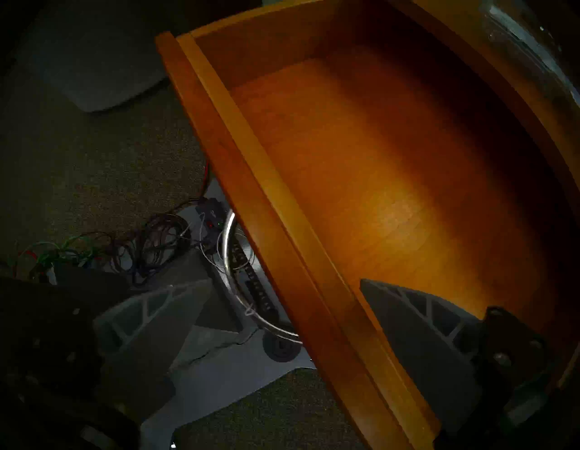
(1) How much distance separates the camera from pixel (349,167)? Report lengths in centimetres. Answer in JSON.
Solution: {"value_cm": 21.3}
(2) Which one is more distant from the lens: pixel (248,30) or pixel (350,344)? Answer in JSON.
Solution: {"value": "pixel (248,30)"}
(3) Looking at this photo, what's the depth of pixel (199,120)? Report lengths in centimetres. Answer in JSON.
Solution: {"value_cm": 13.9}
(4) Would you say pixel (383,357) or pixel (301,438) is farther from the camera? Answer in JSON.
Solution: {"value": "pixel (301,438)"}
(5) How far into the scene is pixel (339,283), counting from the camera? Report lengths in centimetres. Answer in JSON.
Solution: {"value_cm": 11.1}
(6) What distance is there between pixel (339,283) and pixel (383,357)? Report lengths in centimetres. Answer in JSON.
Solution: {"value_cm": 4.2}
